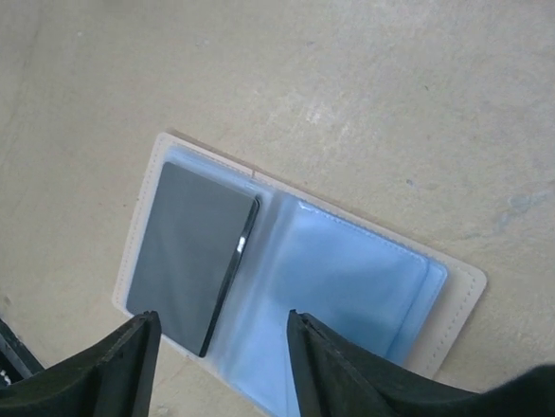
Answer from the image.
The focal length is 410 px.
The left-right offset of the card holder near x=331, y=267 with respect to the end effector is 5 cm right.
